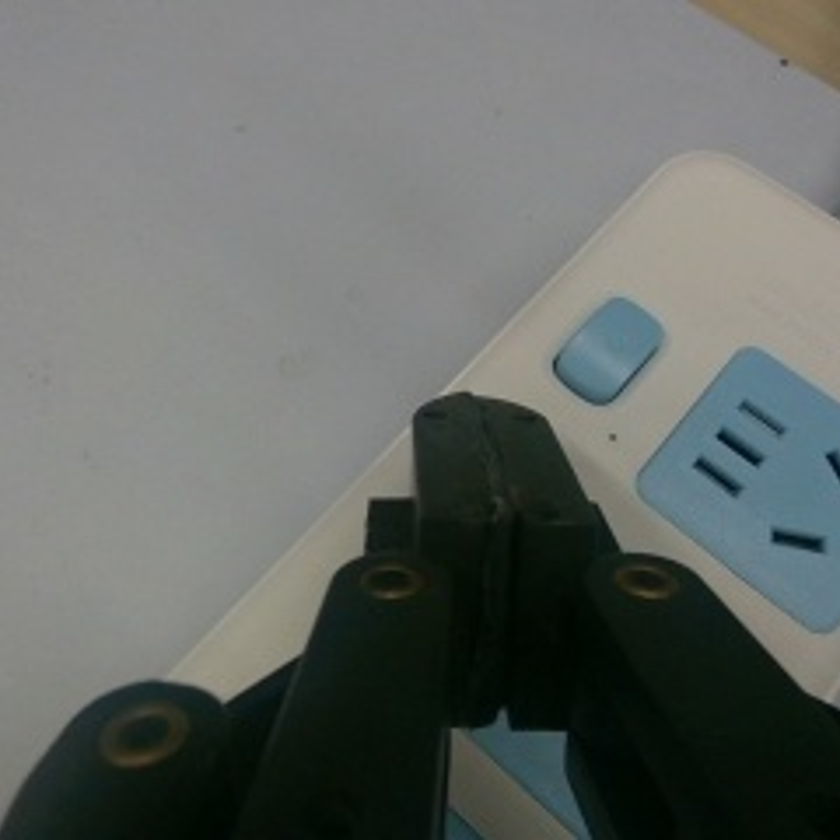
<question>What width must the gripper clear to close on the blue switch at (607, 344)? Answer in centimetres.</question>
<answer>1.1 cm</answer>
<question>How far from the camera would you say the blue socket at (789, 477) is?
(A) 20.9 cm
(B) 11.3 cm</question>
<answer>B</answer>
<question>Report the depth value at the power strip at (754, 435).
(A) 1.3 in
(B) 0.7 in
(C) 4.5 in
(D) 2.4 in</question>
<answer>C</answer>
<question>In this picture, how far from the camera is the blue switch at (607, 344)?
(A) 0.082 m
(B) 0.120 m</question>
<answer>B</answer>
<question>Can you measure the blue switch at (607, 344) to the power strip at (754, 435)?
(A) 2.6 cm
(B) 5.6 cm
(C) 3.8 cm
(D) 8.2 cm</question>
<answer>A</answer>
